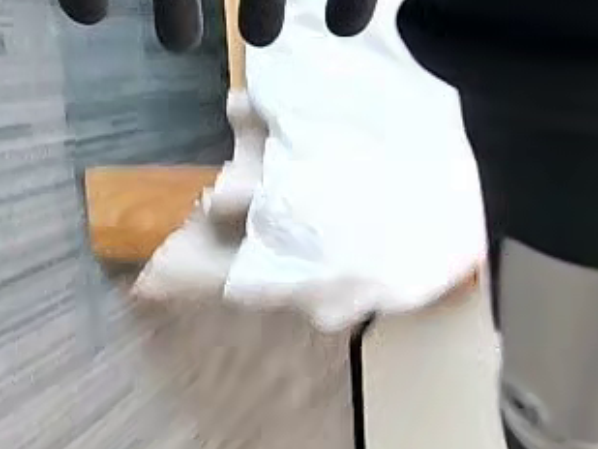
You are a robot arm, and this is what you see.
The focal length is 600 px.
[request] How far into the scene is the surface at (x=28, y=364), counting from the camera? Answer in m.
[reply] 0.751 meters.
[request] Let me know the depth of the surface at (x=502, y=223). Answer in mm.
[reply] 78 millimeters.
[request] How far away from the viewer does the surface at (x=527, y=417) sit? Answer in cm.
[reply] 9.5 centimeters.
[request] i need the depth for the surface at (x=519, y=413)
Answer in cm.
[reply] 9.7 centimeters.
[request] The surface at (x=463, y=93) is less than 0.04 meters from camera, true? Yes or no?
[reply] No.
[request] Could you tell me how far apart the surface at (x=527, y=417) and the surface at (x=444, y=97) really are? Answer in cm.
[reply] 58.3 centimeters.
